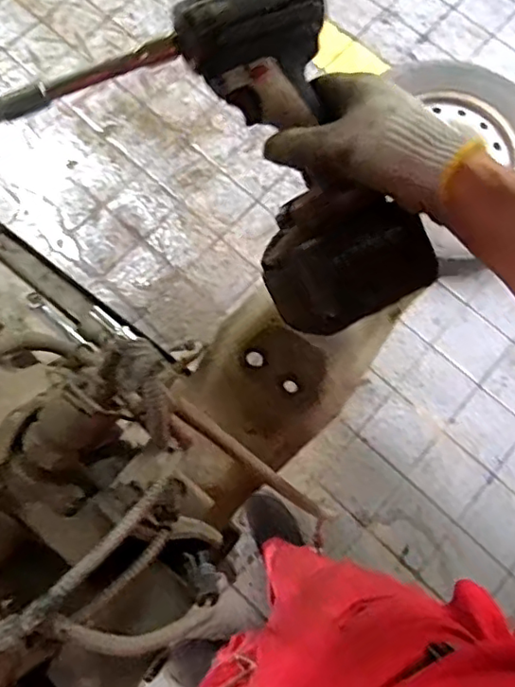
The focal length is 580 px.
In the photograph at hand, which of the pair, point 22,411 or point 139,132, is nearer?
point 22,411

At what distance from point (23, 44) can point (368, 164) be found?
67.58 inches

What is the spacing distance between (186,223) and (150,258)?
13.9cm

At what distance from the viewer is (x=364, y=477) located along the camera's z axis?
1466mm

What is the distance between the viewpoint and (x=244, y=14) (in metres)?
0.41

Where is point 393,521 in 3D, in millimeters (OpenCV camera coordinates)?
(322, 421, 1448)

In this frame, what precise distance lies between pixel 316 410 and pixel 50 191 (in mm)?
1321

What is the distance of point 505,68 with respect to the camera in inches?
68.56

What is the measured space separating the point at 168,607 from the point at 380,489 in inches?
47.65

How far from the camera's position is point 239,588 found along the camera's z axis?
1.40 meters

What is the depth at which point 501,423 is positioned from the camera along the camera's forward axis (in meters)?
1.52

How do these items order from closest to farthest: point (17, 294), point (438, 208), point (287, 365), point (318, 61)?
point (438, 208) → point (287, 365) → point (17, 294) → point (318, 61)

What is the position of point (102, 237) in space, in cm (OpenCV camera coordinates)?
(-43.1, -29.7, 156.9)

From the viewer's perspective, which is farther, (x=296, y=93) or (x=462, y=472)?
(x=462, y=472)

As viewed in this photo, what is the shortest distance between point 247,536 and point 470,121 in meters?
1.23

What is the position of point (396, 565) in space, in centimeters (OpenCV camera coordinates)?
(32.1, 51.4, 142.6)

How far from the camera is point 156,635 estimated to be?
29.6 centimetres

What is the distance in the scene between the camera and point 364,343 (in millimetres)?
581

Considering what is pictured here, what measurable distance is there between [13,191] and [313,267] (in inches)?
55.52

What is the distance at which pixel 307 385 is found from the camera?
0.52 meters

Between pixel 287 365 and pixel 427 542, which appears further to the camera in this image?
pixel 427 542

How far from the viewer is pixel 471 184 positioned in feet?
1.28

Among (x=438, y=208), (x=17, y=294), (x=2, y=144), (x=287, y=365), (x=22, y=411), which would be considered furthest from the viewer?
(x=2, y=144)
